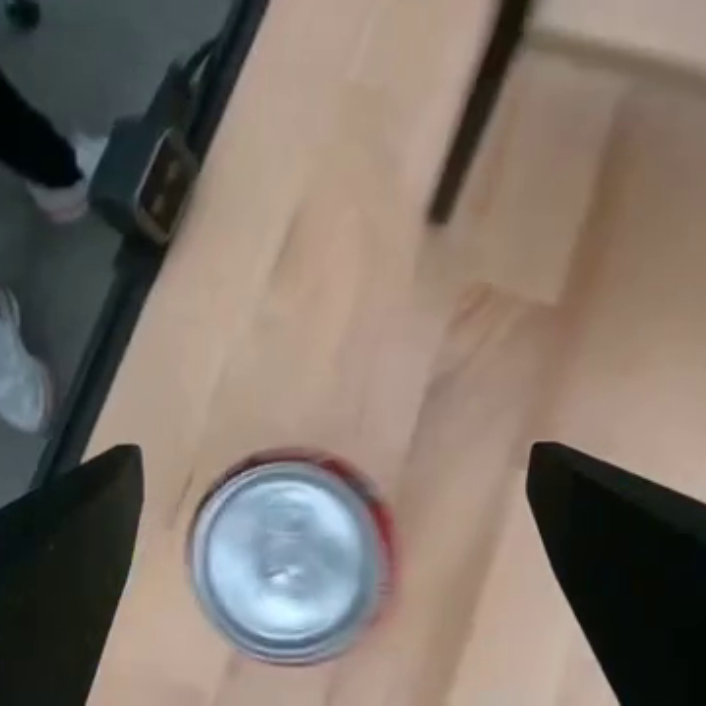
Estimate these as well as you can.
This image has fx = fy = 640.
For the can, is its width over 10 centimeters? Answer yes or no.

no

